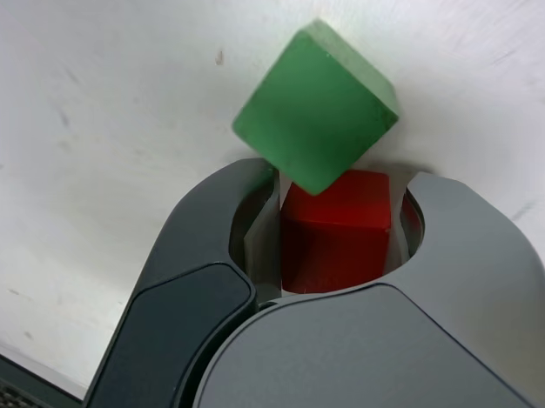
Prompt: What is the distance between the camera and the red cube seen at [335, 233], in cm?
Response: about 11 centimeters

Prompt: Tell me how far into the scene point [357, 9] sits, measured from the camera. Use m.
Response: about 0.12 meters

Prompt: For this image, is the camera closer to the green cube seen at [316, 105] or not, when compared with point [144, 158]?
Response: yes

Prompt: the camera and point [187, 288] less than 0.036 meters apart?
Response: no

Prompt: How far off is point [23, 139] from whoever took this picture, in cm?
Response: about 18 centimeters

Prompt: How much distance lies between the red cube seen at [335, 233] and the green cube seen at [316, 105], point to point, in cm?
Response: about 4 centimeters

